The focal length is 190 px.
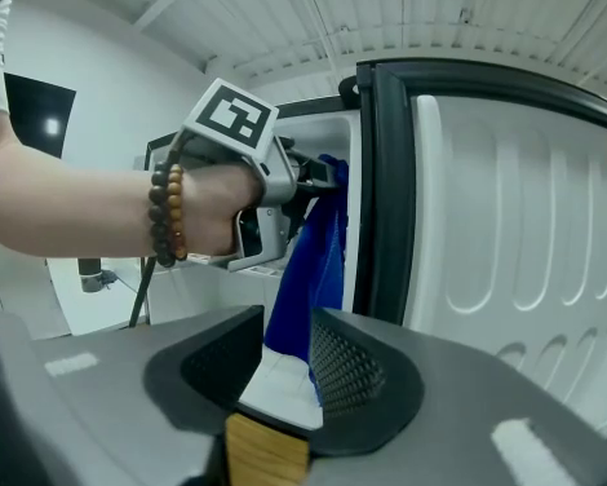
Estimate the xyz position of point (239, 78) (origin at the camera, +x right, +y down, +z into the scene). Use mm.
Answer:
(-801, -2093, 1875)

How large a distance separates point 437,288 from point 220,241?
6.94 inches

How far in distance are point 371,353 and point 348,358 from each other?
0.70 inches

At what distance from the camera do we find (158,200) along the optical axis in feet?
0.38

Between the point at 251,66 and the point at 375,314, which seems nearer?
the point at 375,314

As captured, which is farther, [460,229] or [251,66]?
[251,66]

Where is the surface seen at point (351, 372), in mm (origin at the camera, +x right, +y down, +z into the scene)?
(22, 58, 81)

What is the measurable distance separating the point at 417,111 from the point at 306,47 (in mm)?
2396

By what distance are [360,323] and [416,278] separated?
63 mm

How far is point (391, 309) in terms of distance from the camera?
138 mm

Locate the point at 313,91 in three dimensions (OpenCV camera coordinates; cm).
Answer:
(17.9, -218.0, 231.2)

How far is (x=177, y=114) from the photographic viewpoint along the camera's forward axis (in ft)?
4.67

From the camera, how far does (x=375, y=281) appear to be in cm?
14.1

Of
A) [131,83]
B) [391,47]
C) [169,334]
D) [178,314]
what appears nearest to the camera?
[169,334]

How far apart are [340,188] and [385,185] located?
0.323 ft

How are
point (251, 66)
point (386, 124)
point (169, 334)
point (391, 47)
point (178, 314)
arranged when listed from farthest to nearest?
1. point (251, 66)
2. point (391, 47)
3. point (178, 314)
4. point (386, 124)
5. point (169, 334)

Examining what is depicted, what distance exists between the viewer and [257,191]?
0.508ft

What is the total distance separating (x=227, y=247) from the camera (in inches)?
6.42

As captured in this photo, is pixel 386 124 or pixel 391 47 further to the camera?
pixel 391 47

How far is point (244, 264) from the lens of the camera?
160mm

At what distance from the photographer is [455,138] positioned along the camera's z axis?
118 millimetres

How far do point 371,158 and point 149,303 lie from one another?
0.46 metres

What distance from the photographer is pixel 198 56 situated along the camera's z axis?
1404 mm
